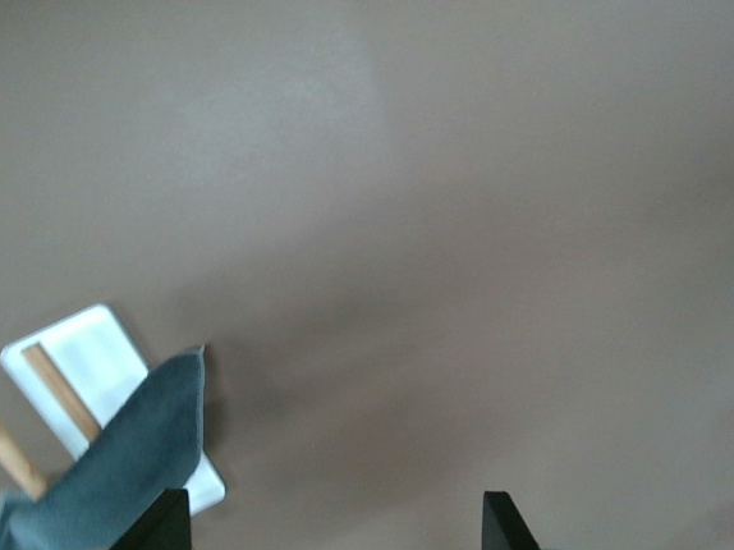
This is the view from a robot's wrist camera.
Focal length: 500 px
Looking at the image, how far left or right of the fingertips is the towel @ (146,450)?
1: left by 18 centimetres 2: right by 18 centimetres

1

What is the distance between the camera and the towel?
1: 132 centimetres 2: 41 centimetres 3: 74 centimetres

2

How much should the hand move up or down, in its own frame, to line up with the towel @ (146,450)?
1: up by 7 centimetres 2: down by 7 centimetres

2

